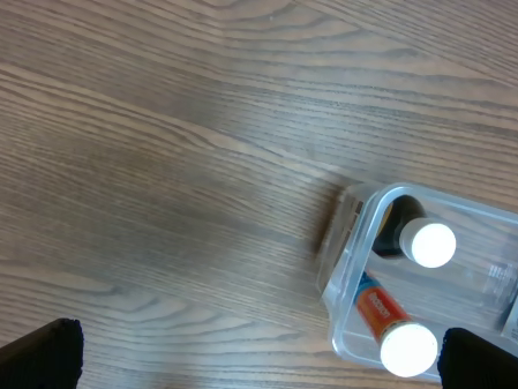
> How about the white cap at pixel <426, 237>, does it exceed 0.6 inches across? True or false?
True.
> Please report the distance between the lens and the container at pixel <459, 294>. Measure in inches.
14.8 inches.
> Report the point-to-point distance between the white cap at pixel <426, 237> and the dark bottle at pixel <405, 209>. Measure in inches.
1.8 inches.
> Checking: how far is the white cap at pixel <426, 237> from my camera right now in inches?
9.4 inches.
